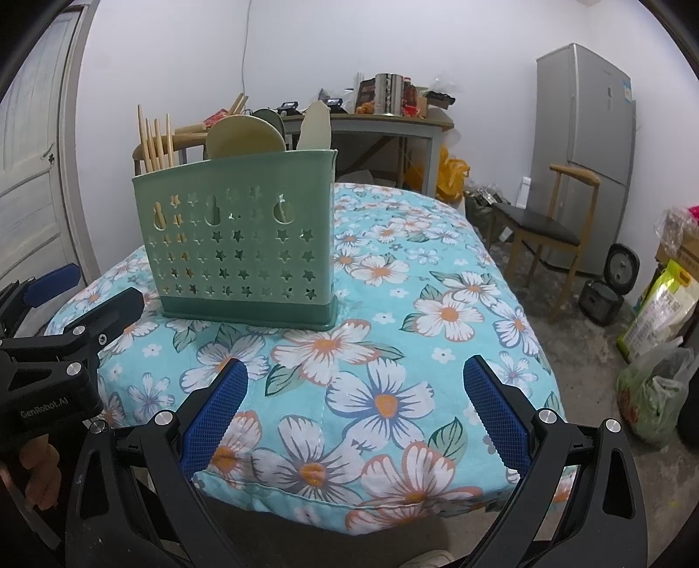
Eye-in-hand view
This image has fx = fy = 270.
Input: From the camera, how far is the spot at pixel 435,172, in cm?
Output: 79.6 cm
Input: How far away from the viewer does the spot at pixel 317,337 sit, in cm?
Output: 20.6 cm
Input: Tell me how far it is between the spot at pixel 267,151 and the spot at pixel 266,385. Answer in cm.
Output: 15.5 cm
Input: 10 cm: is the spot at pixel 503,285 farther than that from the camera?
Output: Yes
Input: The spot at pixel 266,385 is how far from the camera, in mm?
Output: 164 mm
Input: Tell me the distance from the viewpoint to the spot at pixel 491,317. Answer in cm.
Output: 22.8 cm
